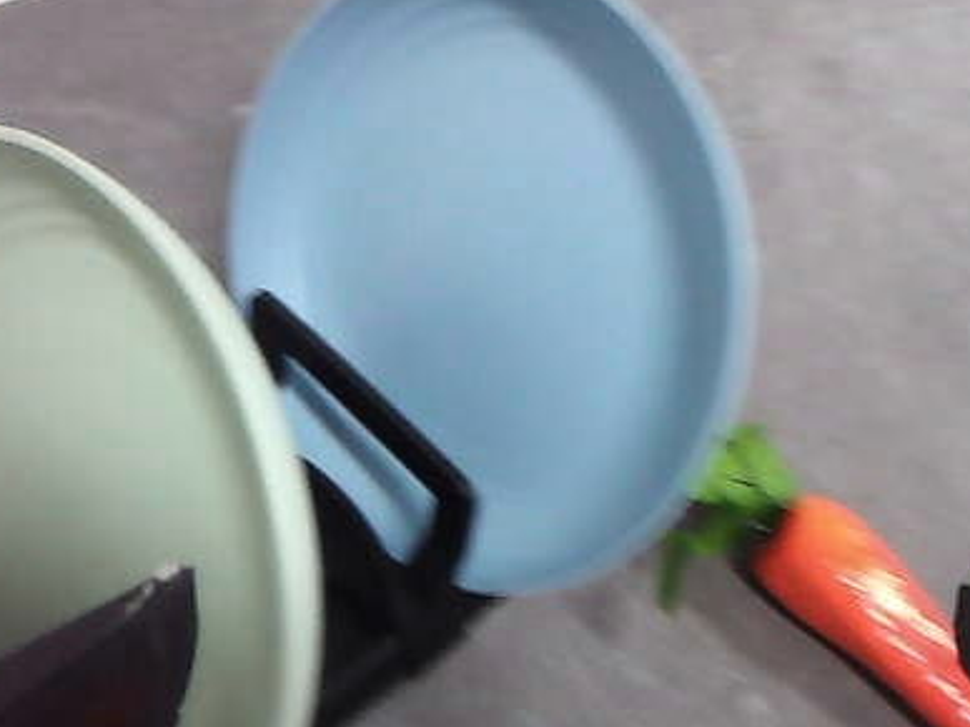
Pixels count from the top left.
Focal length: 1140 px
Operator: How much reach is still needed along the approach axis to get level with the pale blue plate at pixel x=485, y=191?
Robot: 0.259 meters
Operator: Compute the distance along the gripper's forward axis from the finger tips to the green plate at pixel x=33, y=417.
Robot: 0.171 meters
Operator: Is the pale blue plate at pixel x=485, y=191 to the gripper's left or to its right?
Robot: Left
Operator: Sideways, where's the green plate at pixel x=33, y=417 compared to the fingertips?
Robot: 0.149 meters to the left
Operator: Check the distance from my fingertips to the carrot at pixel x=830, y=570.
Robot: 0.274 meters
